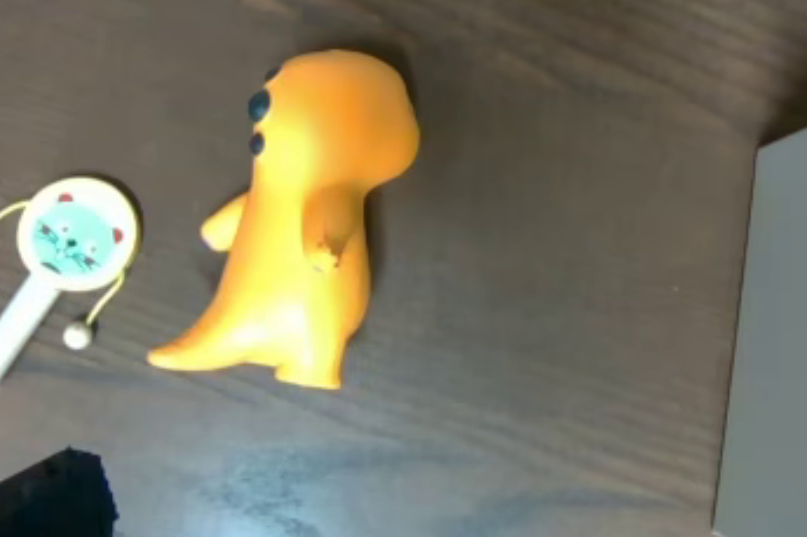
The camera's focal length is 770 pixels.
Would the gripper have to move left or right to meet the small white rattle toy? left
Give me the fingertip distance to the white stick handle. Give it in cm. roughly 29.9 cm
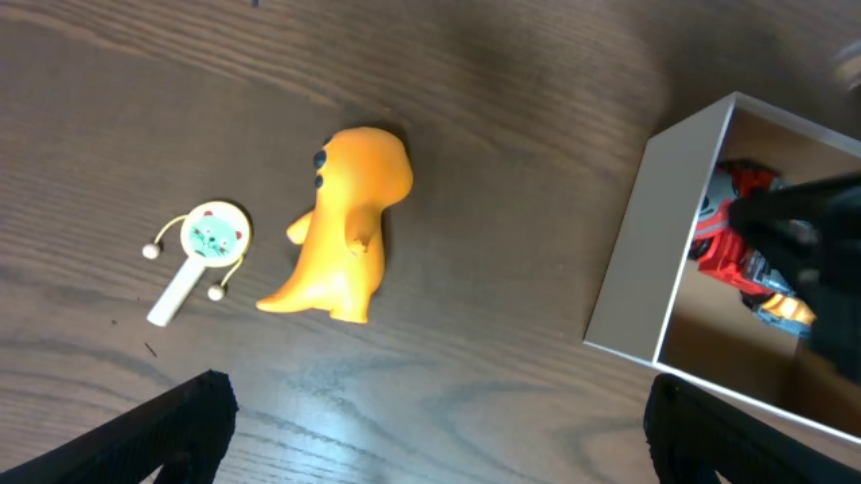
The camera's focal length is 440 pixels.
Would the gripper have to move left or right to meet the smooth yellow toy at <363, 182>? left
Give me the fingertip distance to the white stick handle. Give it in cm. roughly 29.5 cm
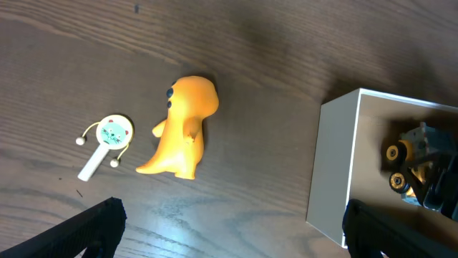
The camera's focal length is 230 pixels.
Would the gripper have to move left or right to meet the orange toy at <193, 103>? left
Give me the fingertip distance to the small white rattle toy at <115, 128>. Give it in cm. roughly 29.5 cm
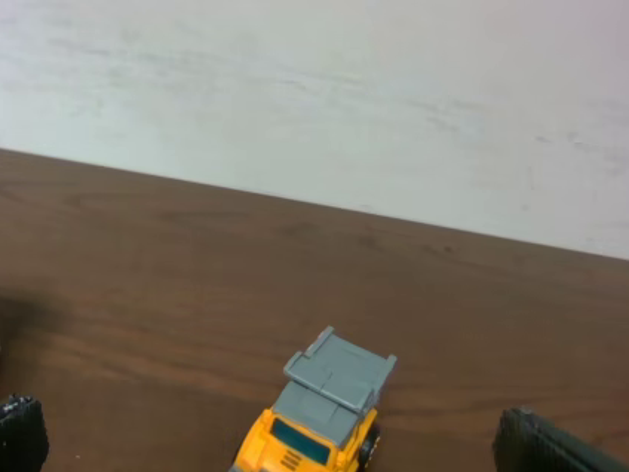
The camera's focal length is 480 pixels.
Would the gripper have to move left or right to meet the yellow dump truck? right
